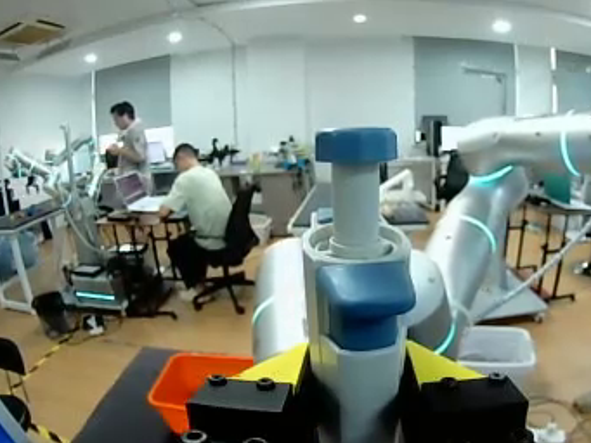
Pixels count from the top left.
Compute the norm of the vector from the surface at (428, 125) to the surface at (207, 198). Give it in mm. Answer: The distance is about 3710 mm.
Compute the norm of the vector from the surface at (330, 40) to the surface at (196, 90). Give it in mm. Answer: The distance is about 2164 mm.
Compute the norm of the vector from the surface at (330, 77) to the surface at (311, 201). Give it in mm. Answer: The distance is about 3285 mm.
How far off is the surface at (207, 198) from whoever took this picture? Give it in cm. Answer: Looks like 243.6 cm.
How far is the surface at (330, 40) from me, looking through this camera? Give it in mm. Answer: The depth is 4852 mm.
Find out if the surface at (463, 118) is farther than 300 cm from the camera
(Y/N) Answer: Y.
